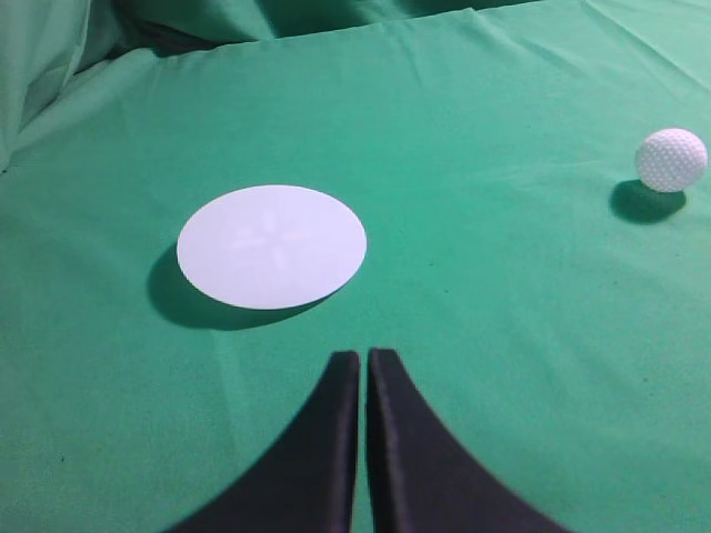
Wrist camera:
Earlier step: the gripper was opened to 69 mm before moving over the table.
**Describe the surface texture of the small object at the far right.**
Its surface is covered in small dimples.

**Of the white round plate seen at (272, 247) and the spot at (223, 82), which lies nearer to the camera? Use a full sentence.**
Of the white round plate seen at (272, 247) and the spot at (223, 82), the lower depth value goes to the white round plate seen at (272, 247).

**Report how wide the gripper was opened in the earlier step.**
69 mm

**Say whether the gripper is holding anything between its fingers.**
No, it's empty.

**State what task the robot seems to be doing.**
Probably putting the ball on the plate

